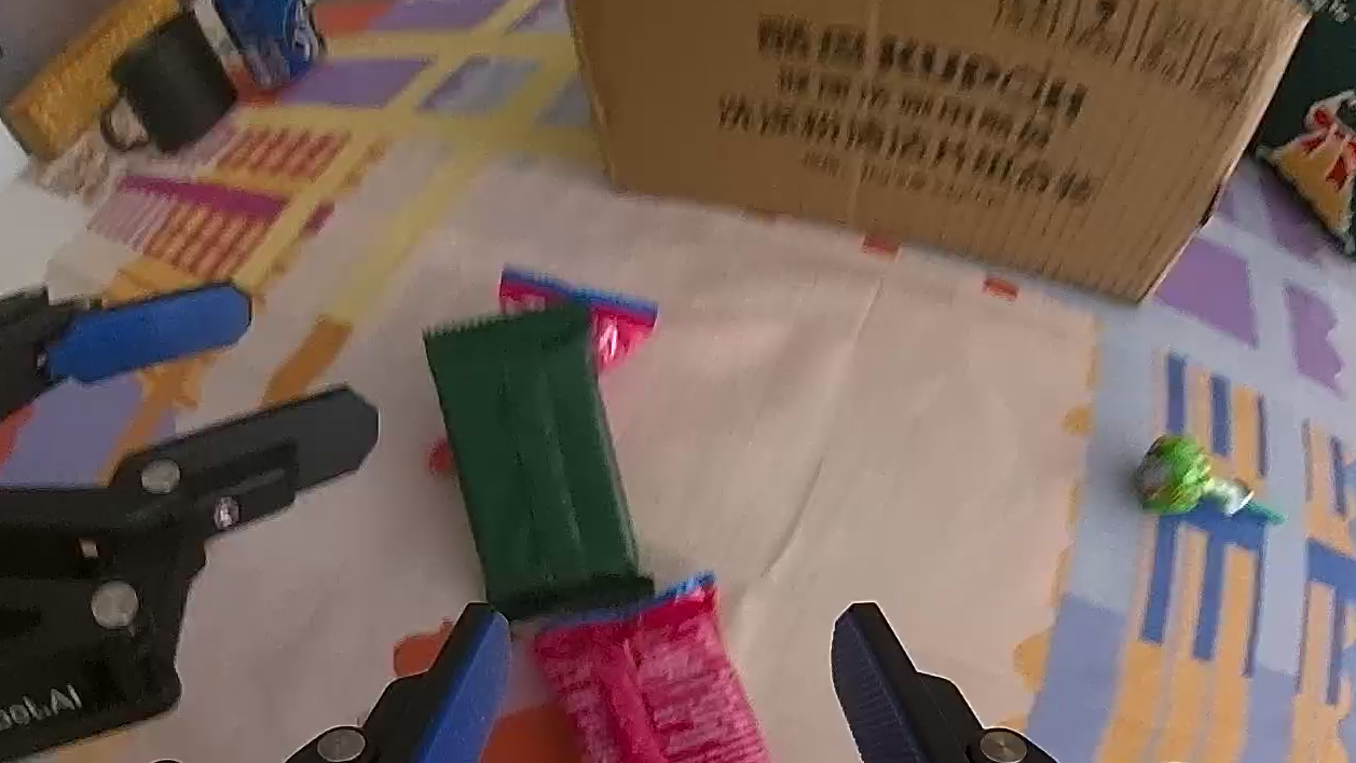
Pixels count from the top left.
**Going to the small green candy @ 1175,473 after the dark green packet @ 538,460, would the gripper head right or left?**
right

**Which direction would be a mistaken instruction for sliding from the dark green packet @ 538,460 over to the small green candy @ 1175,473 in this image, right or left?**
left

